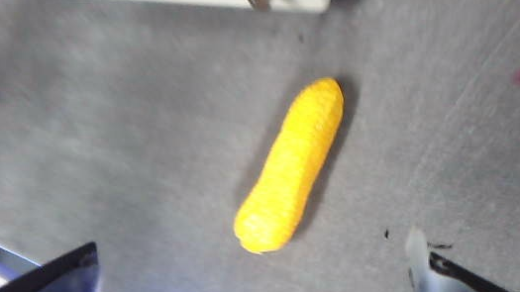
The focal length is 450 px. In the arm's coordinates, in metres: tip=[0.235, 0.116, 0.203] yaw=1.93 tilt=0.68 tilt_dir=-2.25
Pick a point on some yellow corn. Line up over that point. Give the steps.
Yellow corn: at (267, 219)
Where the gripper would land: (363, 259)
Offset right in the image ≈ -0.058 m
Offset up in the image ≈ 0.026 m
Image right, in the arm's axes = (cos(yaw), sin(yaw)) = (cos(1.93), sin(1.93)) = (-0.352, 0.936)
Image up, in the arm's axes = (-sin(yaw), cos(yaw)) = (-0.936, -0.352)
Move = offset right × image right + offset up × image up = -0.058 × (-0.352, 0.936) + 0.026 × (-0.936, -0.352) = (-0.004, -0.063) m
New position = tip + move = (0.235, 0.116) + (-0.004, -0.063) = (0.231, 0.053) m
Distance to move = √((-0.004)² + (-0.063)²) = 0.063 m
Lined up before the move (within 0.02 m)? 0.063 ≥ 0.02, so no
